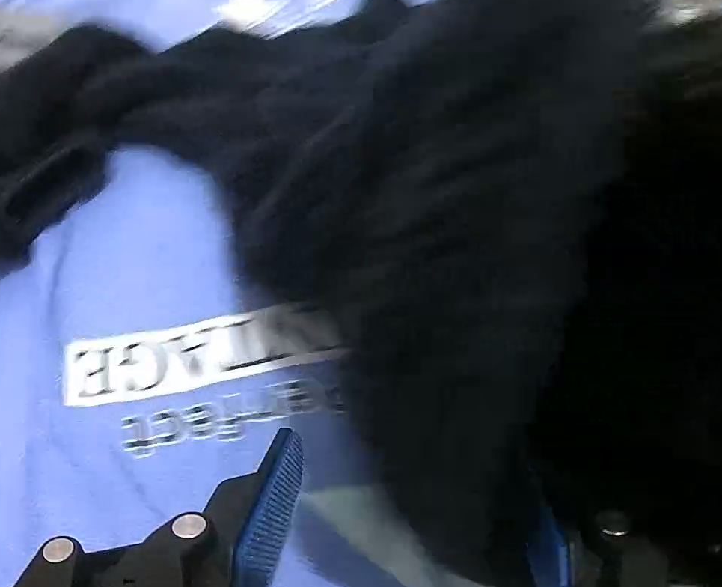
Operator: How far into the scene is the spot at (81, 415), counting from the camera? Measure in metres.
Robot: 0.178 metres
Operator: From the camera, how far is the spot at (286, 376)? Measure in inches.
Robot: 8.5 inches
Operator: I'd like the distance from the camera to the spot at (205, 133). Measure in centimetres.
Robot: 28.4 centimetres
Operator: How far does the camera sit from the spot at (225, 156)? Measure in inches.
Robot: 10.6 inches
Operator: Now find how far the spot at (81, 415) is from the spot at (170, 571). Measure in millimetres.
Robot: 156 millimetres
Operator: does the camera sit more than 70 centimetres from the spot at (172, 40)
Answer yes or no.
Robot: no
